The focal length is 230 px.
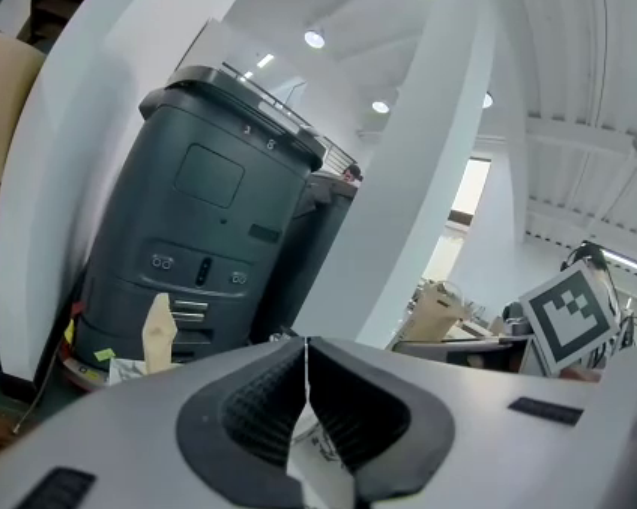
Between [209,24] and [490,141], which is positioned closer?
[209,24]

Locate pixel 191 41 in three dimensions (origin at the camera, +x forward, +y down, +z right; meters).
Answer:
(0.994, -1.426, -0.850)

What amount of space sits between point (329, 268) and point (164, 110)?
0.650 meters

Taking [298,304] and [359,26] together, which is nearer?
[298,304]

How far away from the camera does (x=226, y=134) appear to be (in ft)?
1.583

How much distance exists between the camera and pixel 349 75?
16.727 feet

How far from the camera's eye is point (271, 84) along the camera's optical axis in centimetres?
488.2

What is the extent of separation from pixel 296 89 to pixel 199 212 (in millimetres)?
6337

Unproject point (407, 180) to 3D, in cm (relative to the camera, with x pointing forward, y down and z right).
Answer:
(60.1, -20.4, 25.6)

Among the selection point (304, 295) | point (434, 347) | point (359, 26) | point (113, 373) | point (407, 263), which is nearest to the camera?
point (434, 347)

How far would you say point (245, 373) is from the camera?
7.7 centimetres

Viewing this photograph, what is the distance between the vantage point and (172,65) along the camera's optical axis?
901 mm

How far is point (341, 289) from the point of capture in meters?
0.689

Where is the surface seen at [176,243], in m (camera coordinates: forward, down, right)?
(0.512, -0.020, -0.357)

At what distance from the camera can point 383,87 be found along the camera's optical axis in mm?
5219

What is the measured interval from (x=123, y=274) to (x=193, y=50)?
64.72 inches

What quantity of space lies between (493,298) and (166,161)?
6.051 meters

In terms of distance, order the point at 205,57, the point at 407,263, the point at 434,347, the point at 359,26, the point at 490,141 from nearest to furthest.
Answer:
1. the point at 434,347
2. the point at 407,263
3. the point at 205,57
4. the point at 359,26
5. the point at 490,141

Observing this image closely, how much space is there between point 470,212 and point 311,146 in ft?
19.639

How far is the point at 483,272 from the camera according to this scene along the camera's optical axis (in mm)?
4733

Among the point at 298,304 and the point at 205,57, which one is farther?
the point at 205,57

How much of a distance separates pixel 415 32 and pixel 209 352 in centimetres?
586.8

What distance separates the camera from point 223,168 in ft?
1.683
